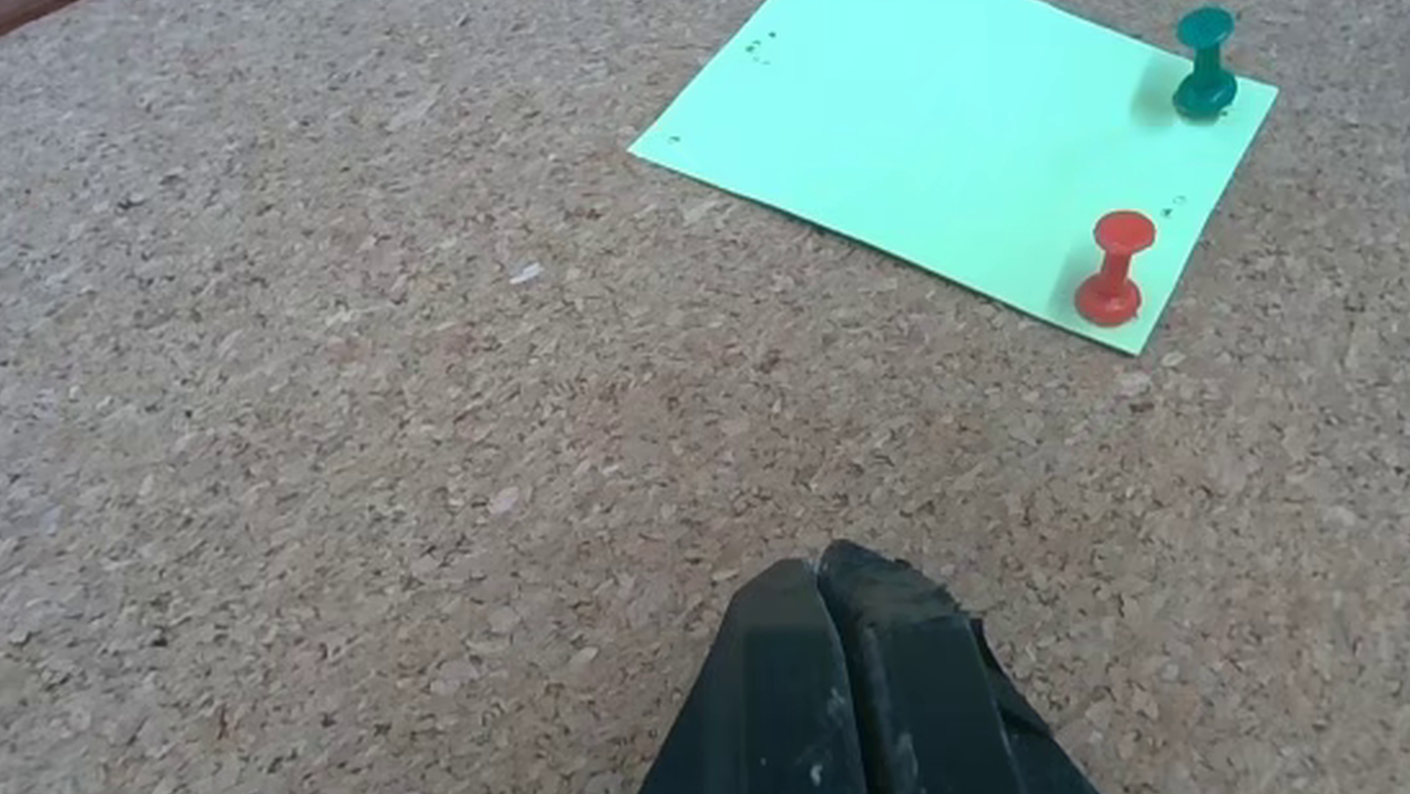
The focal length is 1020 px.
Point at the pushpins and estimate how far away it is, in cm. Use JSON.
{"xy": [1202, 96], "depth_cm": 14.9}
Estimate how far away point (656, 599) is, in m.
0.106
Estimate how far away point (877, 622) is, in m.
0.081
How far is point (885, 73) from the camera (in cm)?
15.8
